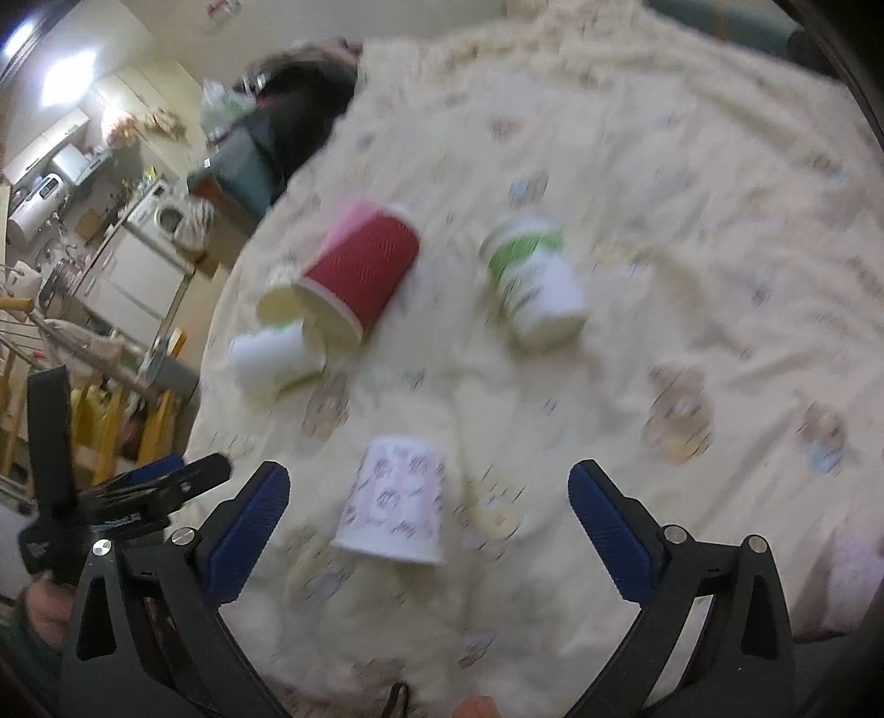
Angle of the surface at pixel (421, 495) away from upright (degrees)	35
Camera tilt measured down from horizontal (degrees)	52
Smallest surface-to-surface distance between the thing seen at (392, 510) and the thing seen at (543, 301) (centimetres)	9.8
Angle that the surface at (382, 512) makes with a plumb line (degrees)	69
